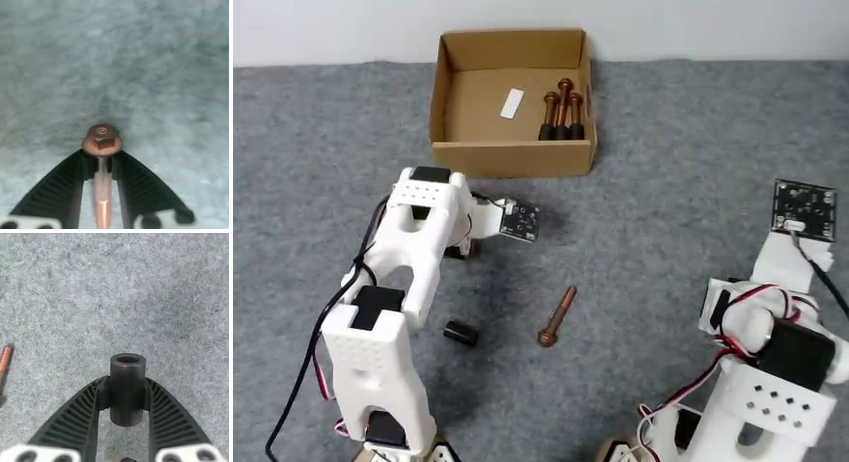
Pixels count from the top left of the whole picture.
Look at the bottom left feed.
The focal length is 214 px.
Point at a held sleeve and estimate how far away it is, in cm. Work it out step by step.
Location: (127, 376)
Opposite edges: (127, 353), (127, 426)
Apparent size = 426 - 353 = 73 px
Actual size ≈ 4.4 cm
Distance from the camera = focal length · actual size / apparent size = 214 · 4.4 / 73 = 12.9 cm
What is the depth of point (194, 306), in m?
0.269
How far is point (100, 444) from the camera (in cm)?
25.1
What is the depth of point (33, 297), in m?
0.256
